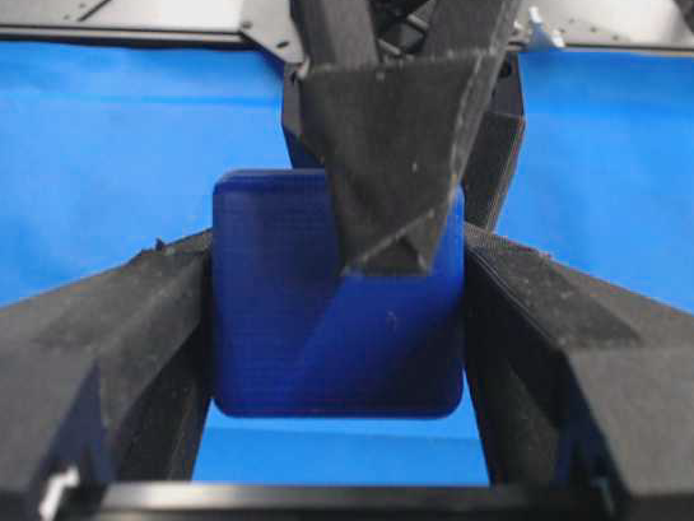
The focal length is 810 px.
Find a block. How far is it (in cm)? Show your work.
Pixel: (321, 317)
Endpoints: (213, 294), (461, 294)
Size in pixels = 461 − 213 = 248 px
Actual size ≈ 4.1 cm
Depth = focal length × actual size ÷ size in pixels = 810 × 4.1 ÷ 248 = 13.4 cm
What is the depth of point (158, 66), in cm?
61.2
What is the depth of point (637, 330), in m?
0.098
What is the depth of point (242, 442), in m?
0.417
